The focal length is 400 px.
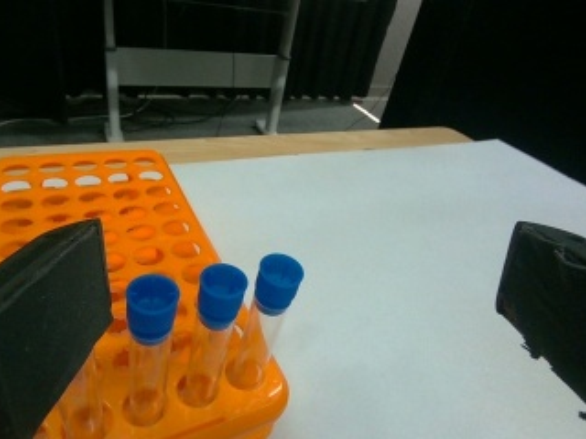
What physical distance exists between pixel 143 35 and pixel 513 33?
1428 mm

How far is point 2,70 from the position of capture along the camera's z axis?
1.442 meters

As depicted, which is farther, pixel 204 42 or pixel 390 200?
pixel 204 42

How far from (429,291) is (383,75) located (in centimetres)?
273.1

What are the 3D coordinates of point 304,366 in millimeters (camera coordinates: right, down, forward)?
(7, 91, 245)

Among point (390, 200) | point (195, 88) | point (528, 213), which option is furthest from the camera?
point (195, 88)

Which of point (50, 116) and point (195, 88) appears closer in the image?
point (50, 116)

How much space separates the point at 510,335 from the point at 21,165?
38.4 centimetres

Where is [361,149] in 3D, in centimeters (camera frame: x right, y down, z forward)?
(10.0, -10.4, 59.3)

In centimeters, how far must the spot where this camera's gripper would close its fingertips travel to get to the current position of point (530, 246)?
5.5

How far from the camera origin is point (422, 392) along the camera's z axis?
0.250 metres

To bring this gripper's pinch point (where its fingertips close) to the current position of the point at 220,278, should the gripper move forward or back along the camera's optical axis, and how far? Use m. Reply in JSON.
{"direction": "forward", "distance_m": 0.021}

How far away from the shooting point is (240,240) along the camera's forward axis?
0.332m

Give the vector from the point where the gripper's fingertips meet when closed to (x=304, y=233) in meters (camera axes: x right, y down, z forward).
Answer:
(0.008, 0.006, 0.247)

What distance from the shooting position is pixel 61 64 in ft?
4.452

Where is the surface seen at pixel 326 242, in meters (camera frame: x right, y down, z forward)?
(0.029, 0.020, 0.356)

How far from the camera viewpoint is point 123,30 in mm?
1646

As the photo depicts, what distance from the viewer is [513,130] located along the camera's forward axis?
122.5cm

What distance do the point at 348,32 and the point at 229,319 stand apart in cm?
256.7

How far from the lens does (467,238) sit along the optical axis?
1.355 ft

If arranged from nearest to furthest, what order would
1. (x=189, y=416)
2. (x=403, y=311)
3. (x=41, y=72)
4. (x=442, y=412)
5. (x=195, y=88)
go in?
(x=189, y=416), (x=442, y=412), (x=403, y=311), (x=41, y=72), (x=195, y=88)

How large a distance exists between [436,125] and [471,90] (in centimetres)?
17.2

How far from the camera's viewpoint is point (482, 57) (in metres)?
1.291

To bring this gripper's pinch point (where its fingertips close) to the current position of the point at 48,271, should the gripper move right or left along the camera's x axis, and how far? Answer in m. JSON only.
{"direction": "left", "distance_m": 0.043}

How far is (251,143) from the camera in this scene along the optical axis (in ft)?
1.747

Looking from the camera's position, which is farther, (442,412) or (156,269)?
(442,412)
